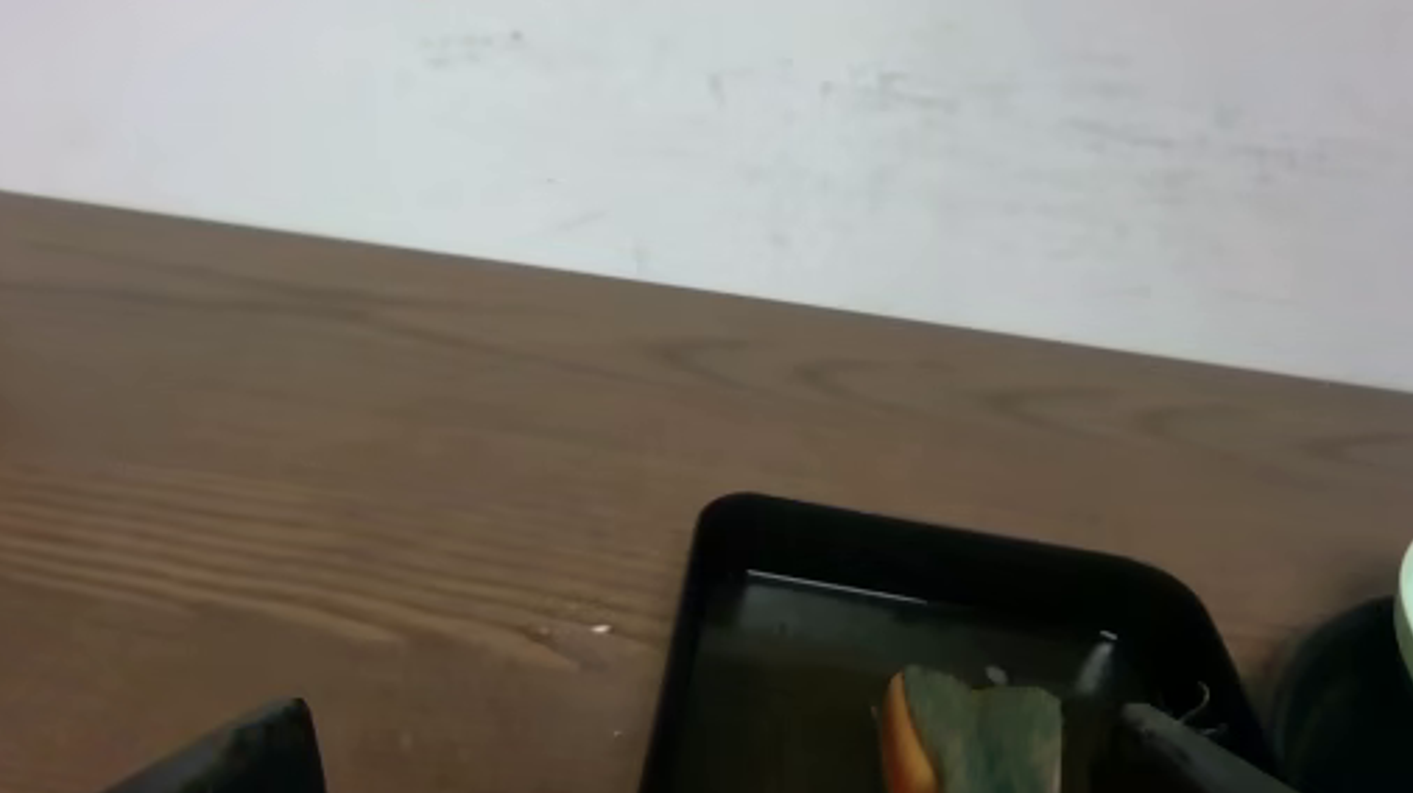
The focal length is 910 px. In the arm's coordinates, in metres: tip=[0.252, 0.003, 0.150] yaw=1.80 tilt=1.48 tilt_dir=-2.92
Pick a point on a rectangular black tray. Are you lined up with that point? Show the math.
Rectangular black tray: at (836, 596)
Spot straight below the gripper: below the picture
Error right in the picture ≈ 0.072 m
Error up in the picture ≈ 0.210 m
Picture right, in the arm's axes = (cos(yaw), sin(yaw)) = (cos(1.80), sin(1.80)) = (-0.227, 0.974)
Picture up, in the arm's axes = (-sin(yaw), cos(yaw)) = (-0.974, -0.227)
Move = error right × picture right + error up × picture up = 0.072 × (-0.227, 0.974) + 0.210 × (-0.974, -0.227) = (-0.221, 0.022) m
New position = tip + move = (0.252, 0.003) + (-0.221, 0.022) = (0.031, 0.025) m
Distance to move = √((-0.221)² + 0.022²) = 0.222 m
Lined up (within 0.02 m)? 0.222 ≥ 0.02, so no
